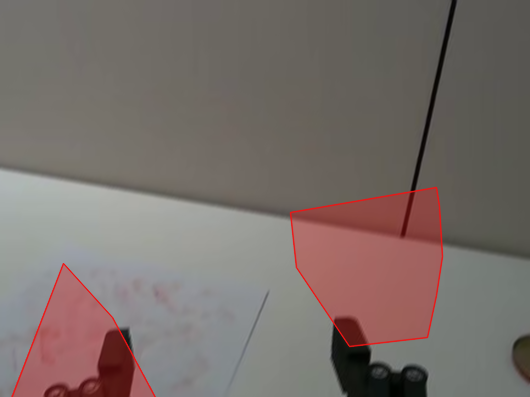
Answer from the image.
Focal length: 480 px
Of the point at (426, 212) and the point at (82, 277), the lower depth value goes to the point at (82, 277).
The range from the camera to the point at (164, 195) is 60.1 cm.
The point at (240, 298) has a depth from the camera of 41.1 cm.
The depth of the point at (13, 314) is 35.9 cm.
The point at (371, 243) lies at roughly 52.0 cm from the camera.
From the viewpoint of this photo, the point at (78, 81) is 56.6 cm away.
